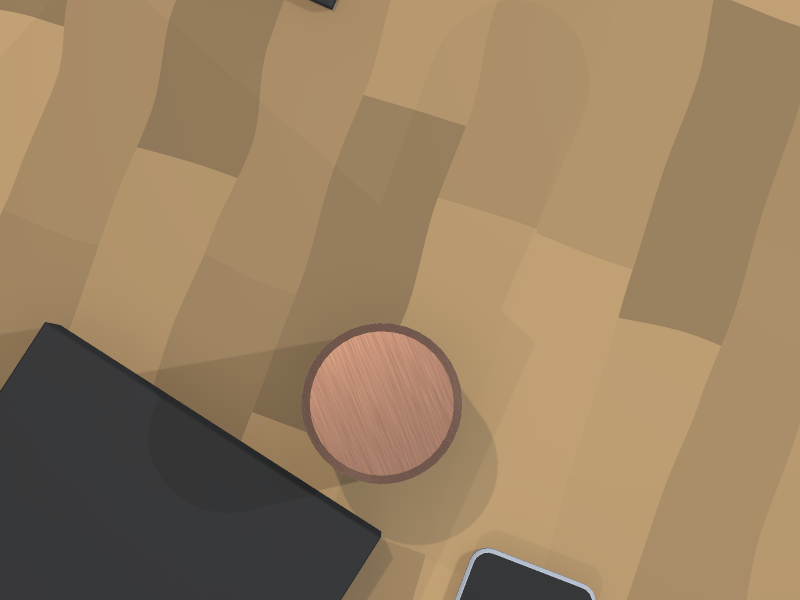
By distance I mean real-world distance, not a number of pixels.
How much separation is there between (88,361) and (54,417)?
0.107ft

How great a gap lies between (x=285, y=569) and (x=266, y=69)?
0.262m

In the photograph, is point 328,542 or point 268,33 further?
point 268,33

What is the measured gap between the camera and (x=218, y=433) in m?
0.839

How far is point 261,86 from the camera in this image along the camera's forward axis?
88.9 cm

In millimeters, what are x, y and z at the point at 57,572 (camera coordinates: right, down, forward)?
(-170, 135, 835)

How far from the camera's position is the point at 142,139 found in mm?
887

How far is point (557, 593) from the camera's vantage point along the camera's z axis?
2.840 feet

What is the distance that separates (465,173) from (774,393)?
19.9cm

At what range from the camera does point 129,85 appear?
0.889 metres

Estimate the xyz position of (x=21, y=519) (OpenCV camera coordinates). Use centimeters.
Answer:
(-18.8, 10.9, 83.6)

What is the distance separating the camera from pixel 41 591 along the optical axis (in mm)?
834

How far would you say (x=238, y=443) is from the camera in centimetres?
85.4

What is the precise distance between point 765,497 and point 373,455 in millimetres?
232

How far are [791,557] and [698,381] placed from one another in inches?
4.06

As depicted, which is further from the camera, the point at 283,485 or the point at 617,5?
the point at 617,5

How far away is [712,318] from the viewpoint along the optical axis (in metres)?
0.882

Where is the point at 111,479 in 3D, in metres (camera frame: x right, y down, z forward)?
(-0.144, 0.089, 0.837)

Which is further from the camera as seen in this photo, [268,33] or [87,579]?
[268,33]

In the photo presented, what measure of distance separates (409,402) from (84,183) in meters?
0.233

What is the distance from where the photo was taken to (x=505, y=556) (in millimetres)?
867
